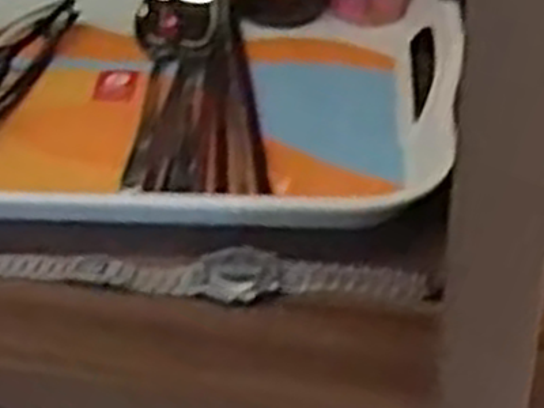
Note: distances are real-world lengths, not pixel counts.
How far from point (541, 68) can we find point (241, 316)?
0.672 feet

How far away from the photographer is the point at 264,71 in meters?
0.687

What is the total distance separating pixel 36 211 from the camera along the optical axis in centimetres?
49.9

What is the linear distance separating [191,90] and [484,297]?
261 millimetres

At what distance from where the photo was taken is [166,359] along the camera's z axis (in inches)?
19.18

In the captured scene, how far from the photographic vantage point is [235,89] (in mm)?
608

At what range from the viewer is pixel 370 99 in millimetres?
742

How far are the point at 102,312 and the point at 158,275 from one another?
0.032m

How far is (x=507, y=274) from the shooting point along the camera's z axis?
389mm

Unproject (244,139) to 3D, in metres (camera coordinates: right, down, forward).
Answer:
(-0.014, -0.033, 0.568)

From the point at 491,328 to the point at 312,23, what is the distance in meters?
0.328

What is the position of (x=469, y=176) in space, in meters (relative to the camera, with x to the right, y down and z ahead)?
(0.064, -0.010, 0.370)

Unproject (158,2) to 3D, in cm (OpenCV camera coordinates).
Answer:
(-6.6, -11.9, 63.8)

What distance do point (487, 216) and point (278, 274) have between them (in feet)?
0.491

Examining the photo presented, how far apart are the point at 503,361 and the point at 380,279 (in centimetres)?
10.0

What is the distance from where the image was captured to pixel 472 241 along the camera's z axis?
383 mm

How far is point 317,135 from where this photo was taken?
734 millimetres

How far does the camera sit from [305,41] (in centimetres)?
69.4
